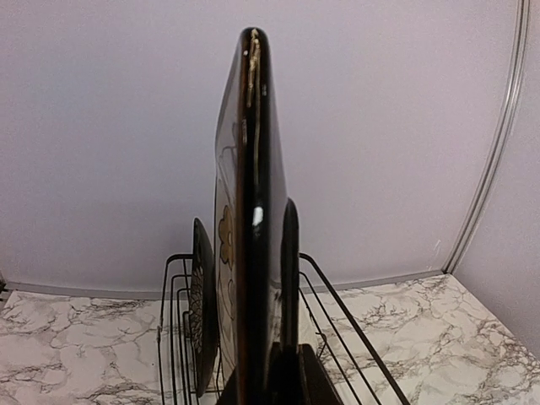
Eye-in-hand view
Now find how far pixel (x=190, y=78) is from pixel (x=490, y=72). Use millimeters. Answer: 696 millimeters.
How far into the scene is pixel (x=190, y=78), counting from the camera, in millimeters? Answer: 383 millimeters.
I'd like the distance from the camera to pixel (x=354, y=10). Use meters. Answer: 0.393 meters.
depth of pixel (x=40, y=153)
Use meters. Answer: 0.352 meters.
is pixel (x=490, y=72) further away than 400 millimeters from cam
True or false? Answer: True.
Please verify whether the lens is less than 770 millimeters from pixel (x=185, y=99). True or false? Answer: True.
